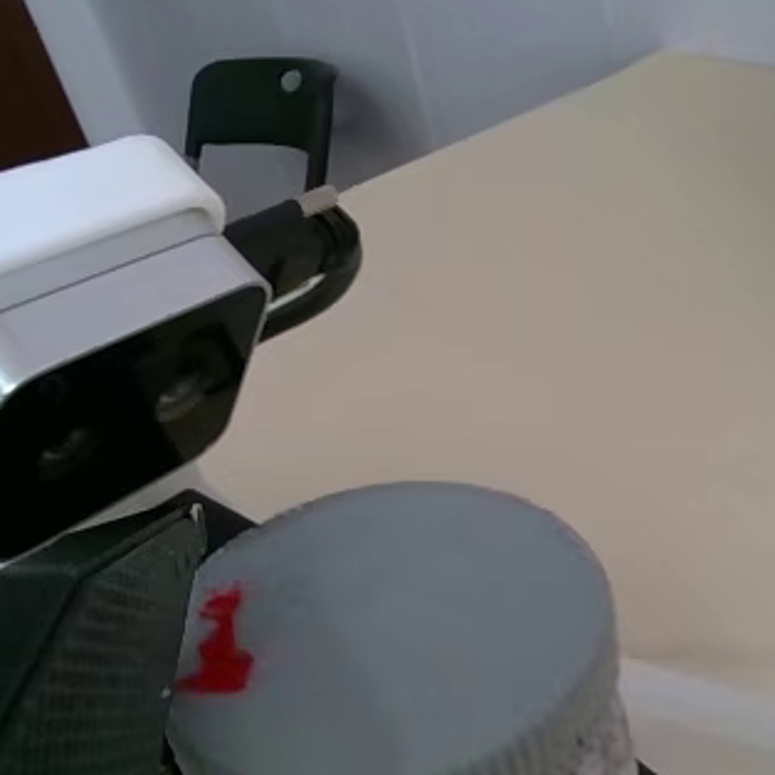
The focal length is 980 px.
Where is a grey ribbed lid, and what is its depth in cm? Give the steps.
Location: (425, 623)
Endpoints: (252, 666), (615, 666)
Size in pixels = 615 - 252 = 363 px
True size ~ 4.1 cm
Depth = focal length * true size / size in pixels = 980 * 4.1 / 363 = 11.1 cm
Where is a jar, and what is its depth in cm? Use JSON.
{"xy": [408, 756], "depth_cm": 9.4}
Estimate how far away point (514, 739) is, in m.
0.094
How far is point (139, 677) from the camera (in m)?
0.084
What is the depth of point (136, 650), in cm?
8.4
